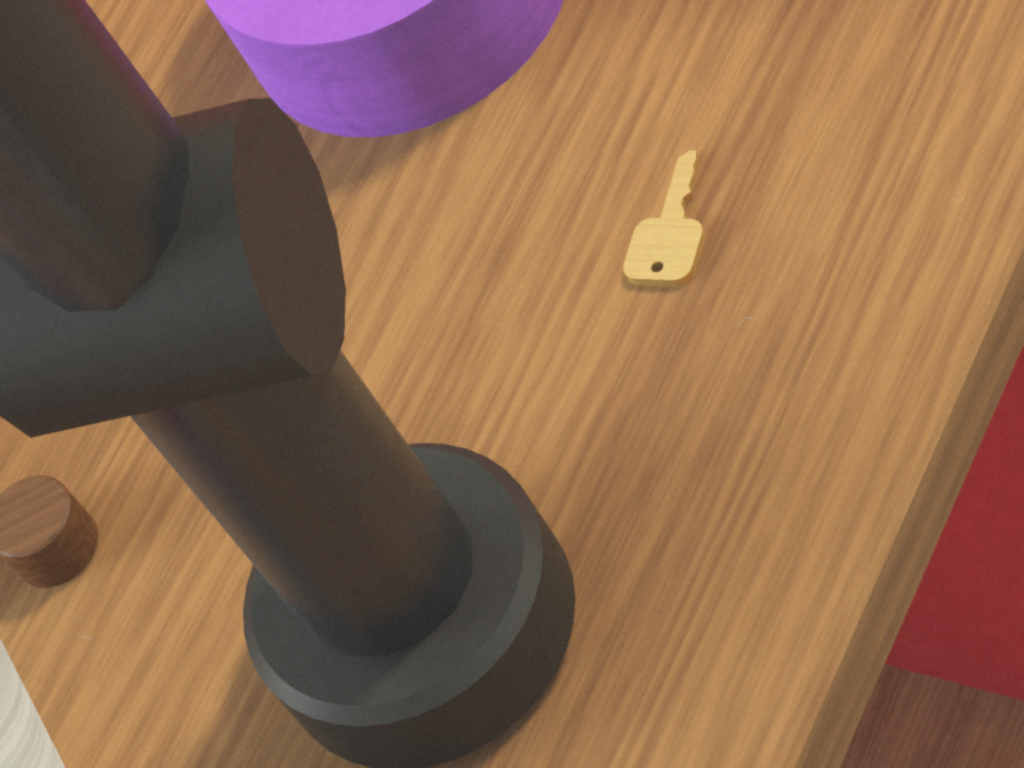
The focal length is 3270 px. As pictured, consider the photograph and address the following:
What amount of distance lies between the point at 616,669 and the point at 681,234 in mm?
142

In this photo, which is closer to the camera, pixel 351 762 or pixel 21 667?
pixel 351 762

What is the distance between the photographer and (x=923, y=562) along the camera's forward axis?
91.0cm

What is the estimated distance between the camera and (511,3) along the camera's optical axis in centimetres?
101.3

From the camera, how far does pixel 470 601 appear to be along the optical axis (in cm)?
88.2

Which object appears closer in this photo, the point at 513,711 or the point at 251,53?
the point at 513,711

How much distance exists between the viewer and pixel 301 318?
0.77 m

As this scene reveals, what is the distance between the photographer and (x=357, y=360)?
988 millimetres

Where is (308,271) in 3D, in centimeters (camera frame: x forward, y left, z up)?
(77.7, 4.8, 2.7)

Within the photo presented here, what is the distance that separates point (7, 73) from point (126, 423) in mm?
330

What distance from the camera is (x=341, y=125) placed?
1.03 m

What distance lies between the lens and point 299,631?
0.90 metres

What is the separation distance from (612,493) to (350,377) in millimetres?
129

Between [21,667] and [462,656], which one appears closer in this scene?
[462,656]

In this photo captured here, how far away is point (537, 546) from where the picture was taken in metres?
0.89

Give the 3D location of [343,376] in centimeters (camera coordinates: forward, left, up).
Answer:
(82.0, 4.2, 0.2)

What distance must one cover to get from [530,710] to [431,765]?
3.1 centimetres
